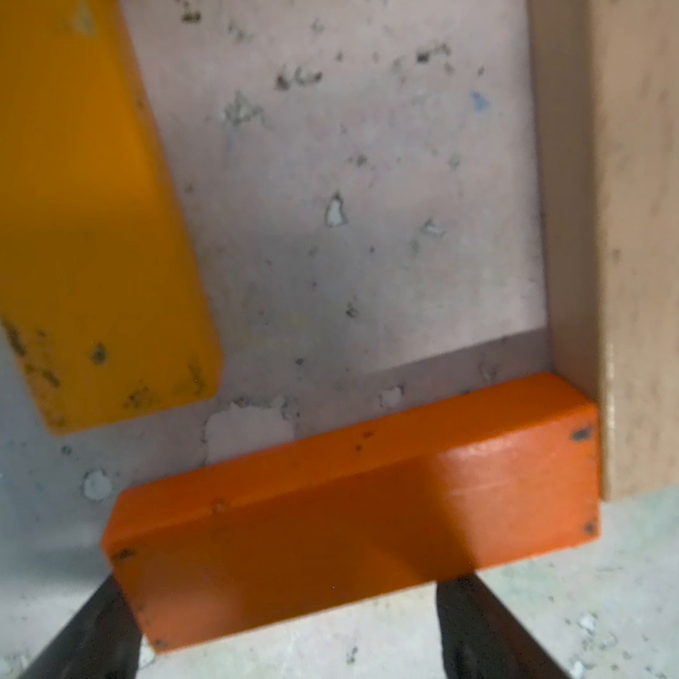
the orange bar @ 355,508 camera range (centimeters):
7.7
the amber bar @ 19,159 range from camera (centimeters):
5.8
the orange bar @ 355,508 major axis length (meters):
0.088
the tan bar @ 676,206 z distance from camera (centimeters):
6.4
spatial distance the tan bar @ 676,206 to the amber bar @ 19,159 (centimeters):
9.3
